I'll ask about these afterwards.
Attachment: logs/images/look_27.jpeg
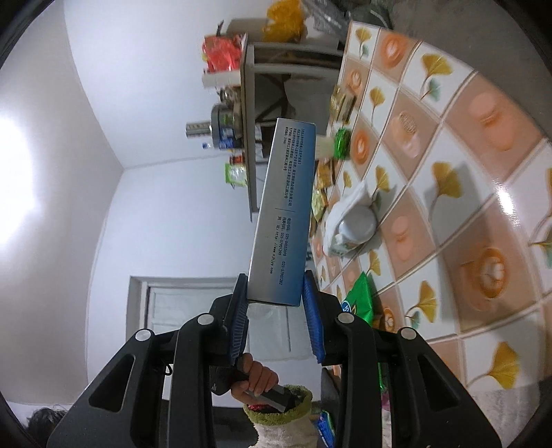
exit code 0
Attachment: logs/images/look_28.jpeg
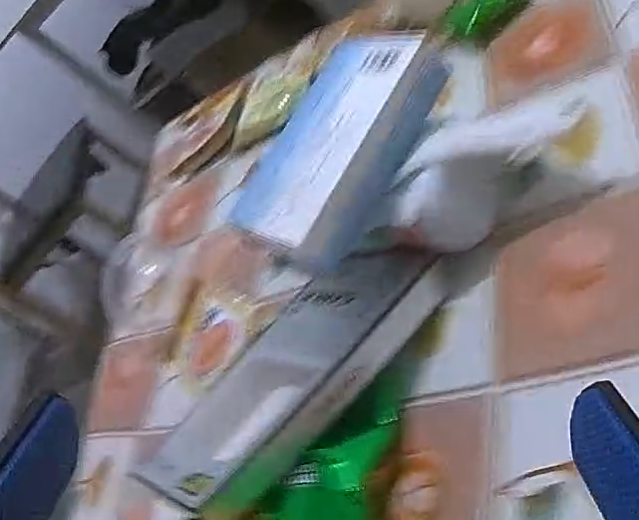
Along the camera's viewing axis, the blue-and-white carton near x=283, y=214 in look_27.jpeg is 12.3 centimeters out.
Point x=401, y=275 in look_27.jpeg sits 23.9 centimeters from the camera.
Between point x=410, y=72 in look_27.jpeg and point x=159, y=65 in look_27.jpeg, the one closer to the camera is point x=410, y=72 in look_27.jpeg.
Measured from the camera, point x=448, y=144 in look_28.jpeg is 32.8 centimeters away.
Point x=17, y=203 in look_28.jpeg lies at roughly 158.0 centimeters from the camera.
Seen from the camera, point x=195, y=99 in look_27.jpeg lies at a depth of 193.8 centimeters.
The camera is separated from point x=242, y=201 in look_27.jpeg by 234.0 centimeters.
